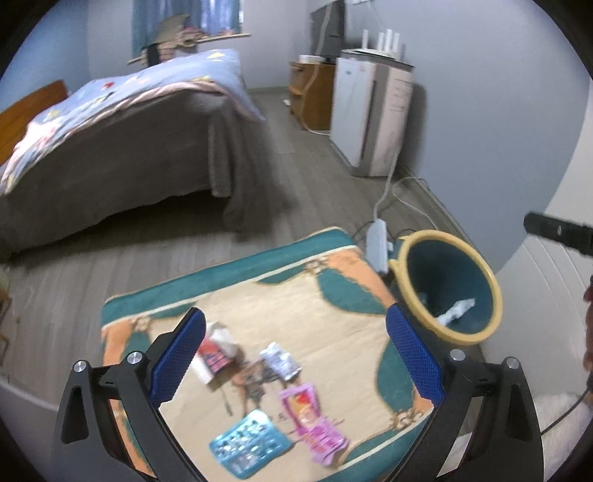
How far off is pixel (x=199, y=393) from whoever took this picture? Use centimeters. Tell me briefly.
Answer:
The distance between the lens and pixel (x=199, y=393) is 25 centimeters.
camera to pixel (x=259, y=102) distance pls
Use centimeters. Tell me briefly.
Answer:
From the viewpoint of this photo, pixel (x=259, y=102) is 210 centimeters away.
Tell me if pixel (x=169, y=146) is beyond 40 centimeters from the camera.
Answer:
Yes.
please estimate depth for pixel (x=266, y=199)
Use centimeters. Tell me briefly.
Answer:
The distance from the camera to pixel (x=266, y=199) is 91 centimeters.
